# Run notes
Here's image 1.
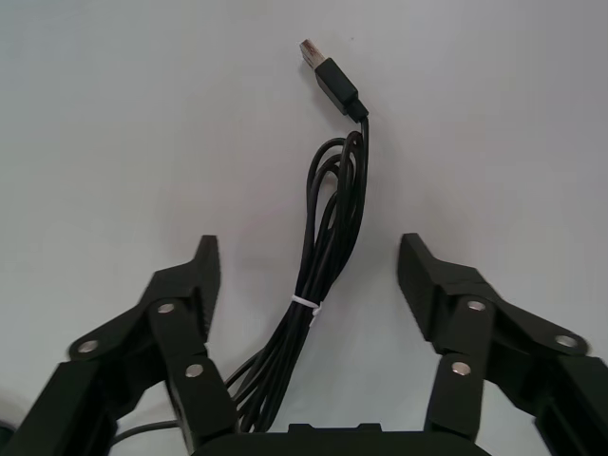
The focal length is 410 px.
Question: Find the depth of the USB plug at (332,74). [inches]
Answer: 6.0 inches

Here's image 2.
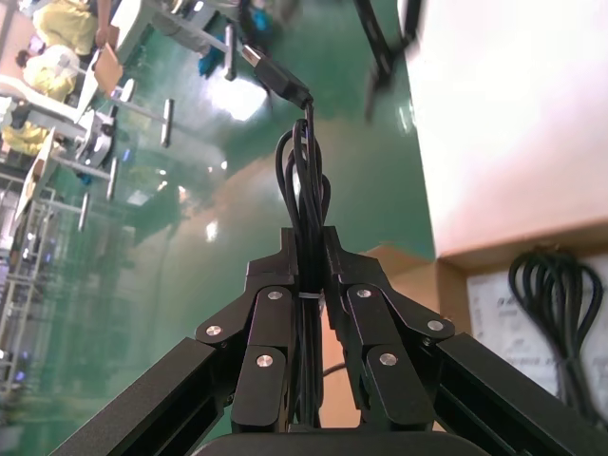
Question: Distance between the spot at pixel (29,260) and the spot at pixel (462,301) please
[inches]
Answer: 129.7 inches

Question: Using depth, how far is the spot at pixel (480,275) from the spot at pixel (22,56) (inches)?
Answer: 150.2 inches

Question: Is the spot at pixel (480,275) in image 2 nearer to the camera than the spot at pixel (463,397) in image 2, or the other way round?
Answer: the spot at pixel (463,397) in image 2

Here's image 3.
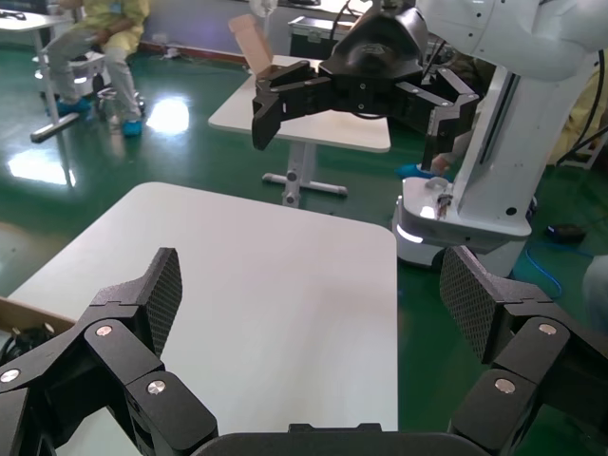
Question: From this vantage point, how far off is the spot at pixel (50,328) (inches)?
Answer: 20.4 inches

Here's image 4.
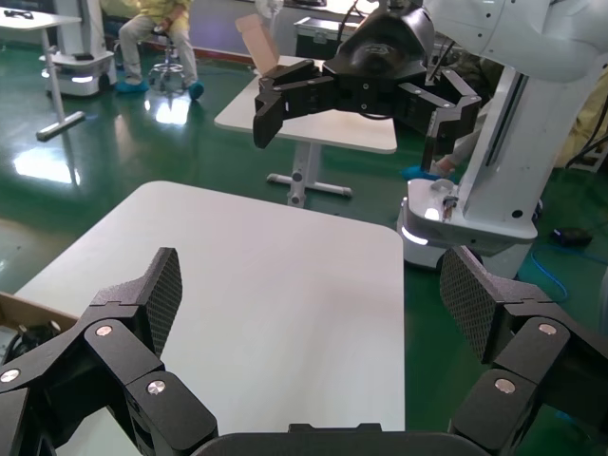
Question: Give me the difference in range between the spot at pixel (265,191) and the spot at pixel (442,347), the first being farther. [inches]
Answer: 24.0 inches

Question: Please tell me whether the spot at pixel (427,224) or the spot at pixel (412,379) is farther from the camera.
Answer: the spot at pixel (427,224)

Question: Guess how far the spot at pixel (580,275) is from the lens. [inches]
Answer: 76.9 inches

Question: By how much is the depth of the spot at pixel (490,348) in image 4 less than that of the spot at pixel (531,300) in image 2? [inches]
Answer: 9.2 inches

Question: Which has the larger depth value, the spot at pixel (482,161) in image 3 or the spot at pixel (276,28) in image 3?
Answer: the spot at pixel (276,28) in image 3

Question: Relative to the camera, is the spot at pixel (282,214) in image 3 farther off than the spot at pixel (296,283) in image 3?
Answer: yes

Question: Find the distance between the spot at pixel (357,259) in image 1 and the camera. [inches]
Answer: 6.8 inches

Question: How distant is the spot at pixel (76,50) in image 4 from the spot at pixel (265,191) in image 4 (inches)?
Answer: 81.5 inches

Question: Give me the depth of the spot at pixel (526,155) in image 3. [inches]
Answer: 59.5 inches

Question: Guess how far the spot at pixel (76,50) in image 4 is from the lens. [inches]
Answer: 117.8 inches

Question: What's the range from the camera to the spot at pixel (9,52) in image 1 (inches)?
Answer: 6.8 inches

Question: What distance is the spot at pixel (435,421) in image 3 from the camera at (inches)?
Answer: 50.0 inches

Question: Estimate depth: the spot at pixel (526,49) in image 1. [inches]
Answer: 6.4 inches

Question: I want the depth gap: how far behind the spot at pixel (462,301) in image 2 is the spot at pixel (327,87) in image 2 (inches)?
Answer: 50.7 inches

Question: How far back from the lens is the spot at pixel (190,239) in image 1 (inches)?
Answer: 6.8 inches

